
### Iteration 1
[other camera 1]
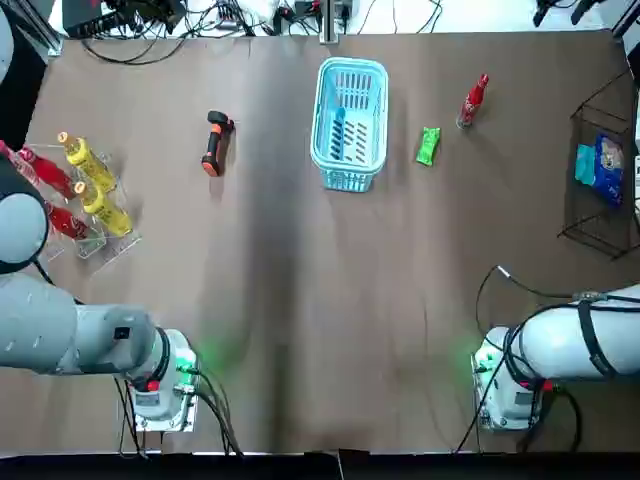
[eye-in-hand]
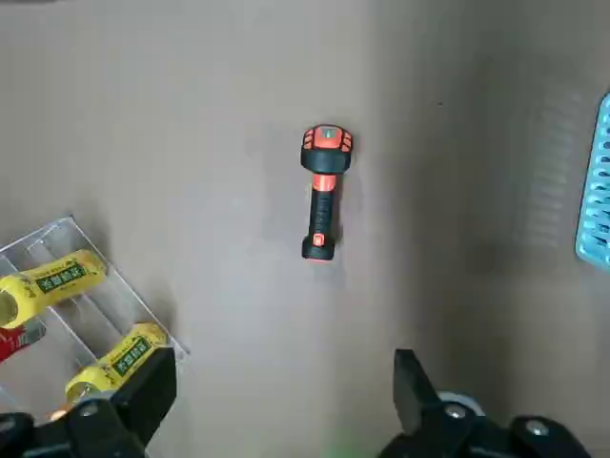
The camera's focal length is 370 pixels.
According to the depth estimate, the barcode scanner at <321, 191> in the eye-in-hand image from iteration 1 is 20.1in from the camera.
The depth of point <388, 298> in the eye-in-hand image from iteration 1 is 24.0in.

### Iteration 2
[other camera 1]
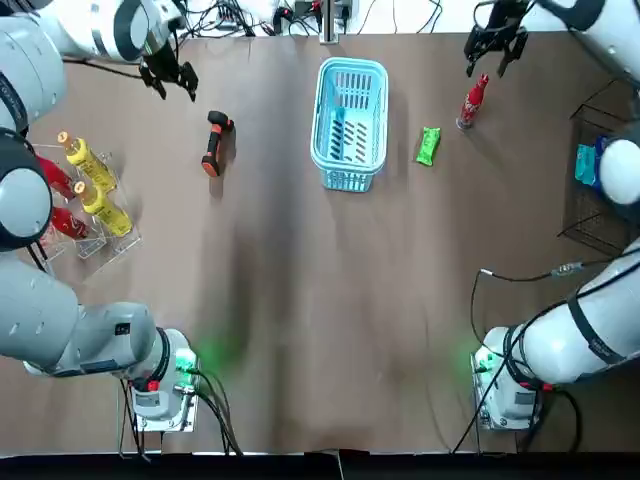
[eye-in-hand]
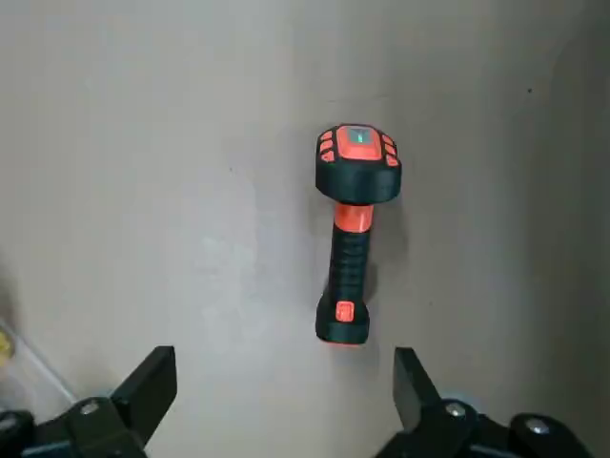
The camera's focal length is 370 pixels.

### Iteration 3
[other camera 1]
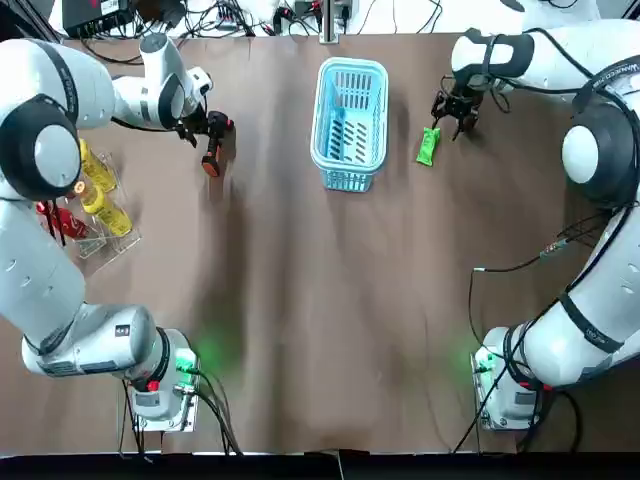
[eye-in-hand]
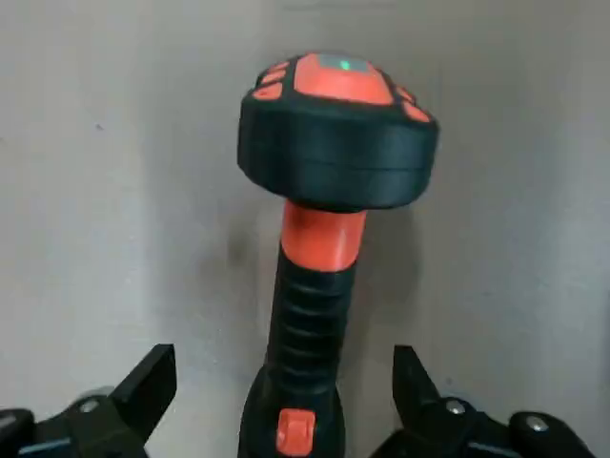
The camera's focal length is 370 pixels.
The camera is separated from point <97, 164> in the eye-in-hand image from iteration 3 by 7.8in.
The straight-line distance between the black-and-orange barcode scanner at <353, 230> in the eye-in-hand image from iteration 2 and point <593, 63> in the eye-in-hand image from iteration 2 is 11.4in.
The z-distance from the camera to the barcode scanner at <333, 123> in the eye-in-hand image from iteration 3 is 4.3in.
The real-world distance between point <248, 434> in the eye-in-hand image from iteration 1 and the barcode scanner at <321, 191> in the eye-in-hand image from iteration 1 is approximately 18.5in.
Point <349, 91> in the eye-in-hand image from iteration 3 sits 4.8in from the camera.
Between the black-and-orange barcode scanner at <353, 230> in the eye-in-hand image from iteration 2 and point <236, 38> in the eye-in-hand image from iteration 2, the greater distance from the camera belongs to point <236, 38> in the eye-in-hand image from iteration 2.
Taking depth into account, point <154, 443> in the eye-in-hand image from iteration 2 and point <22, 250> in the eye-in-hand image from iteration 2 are 10.3in apart.
